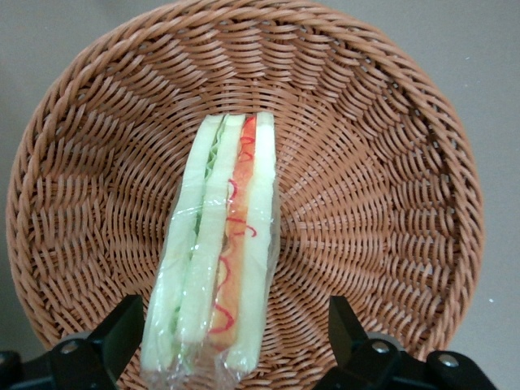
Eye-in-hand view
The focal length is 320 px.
Depth aside, aligning with the sandwich at pixel (219, 253) needs a move of 0.3 inches to the left and 1.2 inches up.
